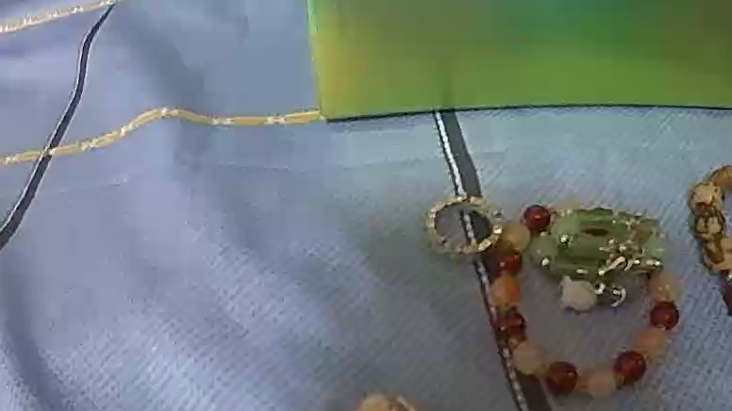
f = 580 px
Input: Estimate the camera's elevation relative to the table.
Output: The camera is at 12.4cm.
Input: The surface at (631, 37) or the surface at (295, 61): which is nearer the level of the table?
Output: The surface at (295, 61) is lower.
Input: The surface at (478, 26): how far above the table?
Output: It's 3.6cm up.
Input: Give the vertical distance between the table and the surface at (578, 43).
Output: Its height is 2.9cm.
